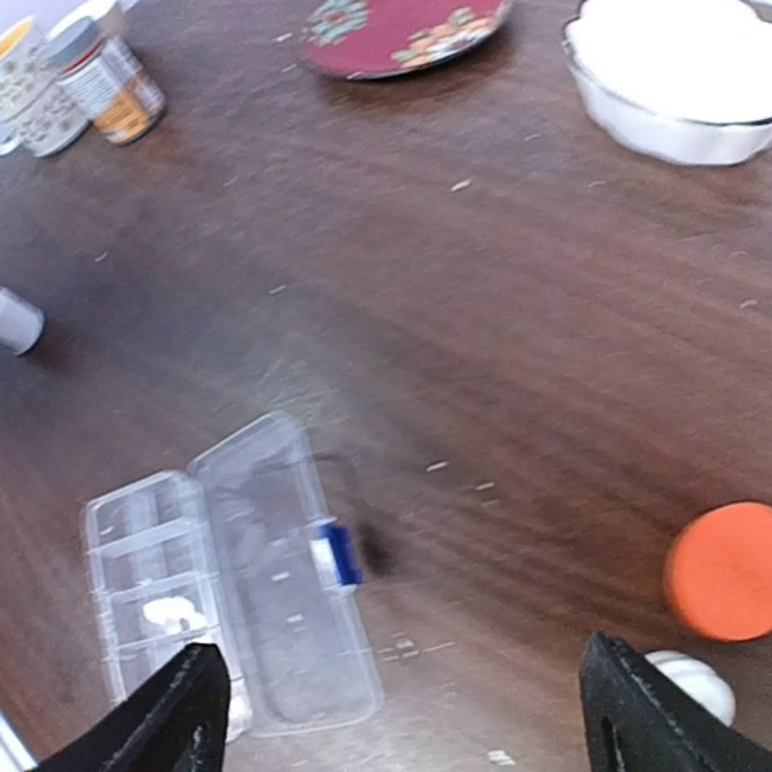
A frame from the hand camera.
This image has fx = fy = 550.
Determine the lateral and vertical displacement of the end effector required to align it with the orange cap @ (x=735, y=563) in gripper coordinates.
12.2 cm right, 3.9 cm down
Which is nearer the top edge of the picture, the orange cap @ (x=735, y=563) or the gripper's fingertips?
the orange cap @ (x=735, y=563)
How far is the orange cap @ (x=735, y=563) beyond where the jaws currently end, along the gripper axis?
roughly 6.2 cm
